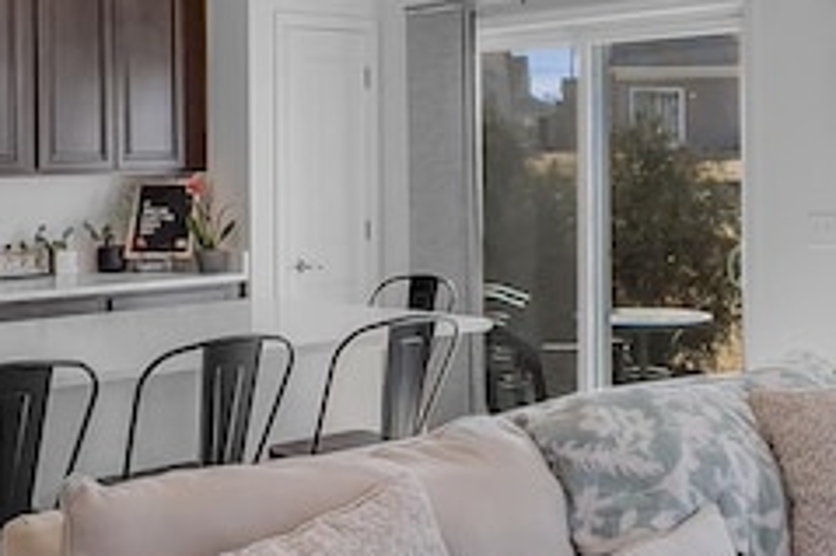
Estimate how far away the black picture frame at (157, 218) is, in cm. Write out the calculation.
Opposite edges: (160, 182), (160, 255)
Physical span ≈ 33.0 cm
Apparent span = 255 - 182 = 73 px
Focal length ≈ 1480 px
Distance = focal length × physical span / apparent span = 1480 × 33.0 / 73 = 669.0 cm
